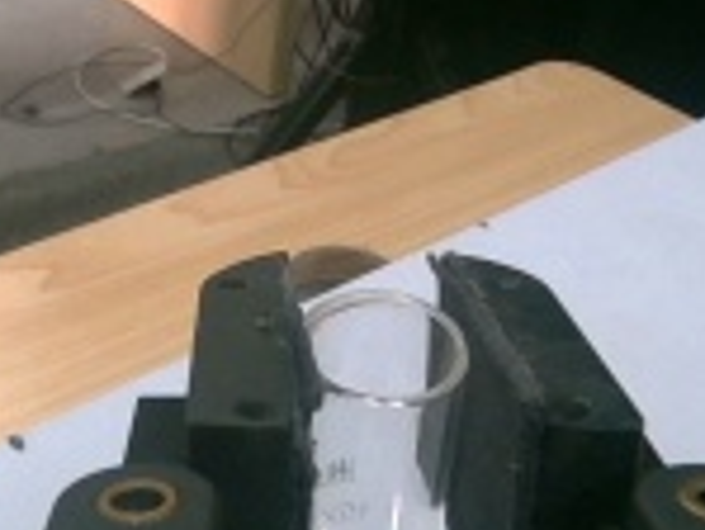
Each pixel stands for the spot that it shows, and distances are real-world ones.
The distance separating the spot at pixel (x=338, y=432) and the spot at pixel (x=678, y=376) is roughly 278 millimetres.
The spot at pixel (x=295, y=7) sits 1772 millimetres from the camera.
The photo places the spot at pixel (x=660, y=73) at a depth of 1269 millimetres.
Straight-line distance, the spot at pixel (x=262, y=11) to the spot at pixel (x=518, y=428): 1778 millimetres.
The distance between the lens and the spot at pixel (x=338, y=432) is 86 millimetres.
